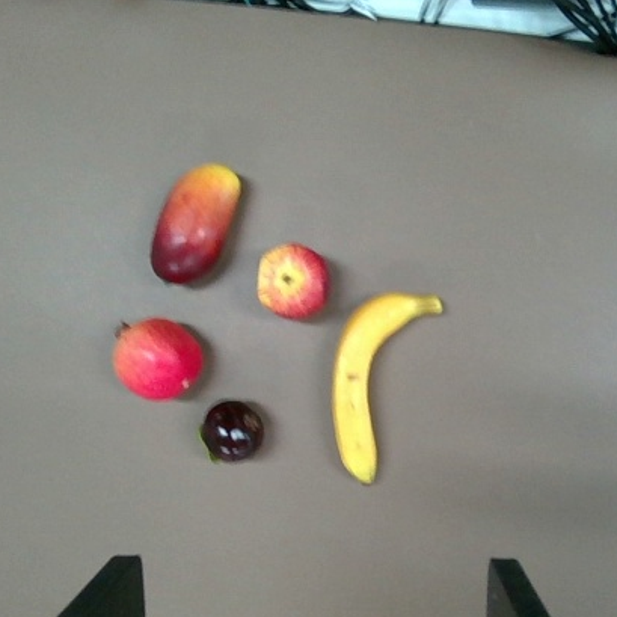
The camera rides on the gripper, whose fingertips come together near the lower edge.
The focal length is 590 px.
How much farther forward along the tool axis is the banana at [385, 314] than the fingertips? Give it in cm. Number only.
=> 39.3
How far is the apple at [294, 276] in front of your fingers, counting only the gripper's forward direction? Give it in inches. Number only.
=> 14.5
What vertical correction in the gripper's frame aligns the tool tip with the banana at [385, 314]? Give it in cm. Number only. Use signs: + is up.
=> 7.7
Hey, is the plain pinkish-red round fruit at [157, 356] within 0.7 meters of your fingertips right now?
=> Yep.
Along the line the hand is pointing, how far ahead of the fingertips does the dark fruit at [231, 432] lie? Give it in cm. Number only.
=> 38.0
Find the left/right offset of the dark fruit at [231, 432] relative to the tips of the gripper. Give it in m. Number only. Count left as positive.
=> 0.103
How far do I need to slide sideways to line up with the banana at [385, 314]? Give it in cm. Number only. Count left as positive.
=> -4.1
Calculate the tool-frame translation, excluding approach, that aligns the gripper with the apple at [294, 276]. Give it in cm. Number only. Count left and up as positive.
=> [4.1, 11.1]
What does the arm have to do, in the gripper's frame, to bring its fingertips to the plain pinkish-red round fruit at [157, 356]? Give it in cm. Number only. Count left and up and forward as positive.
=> [16.7, 3.9, 37.0]
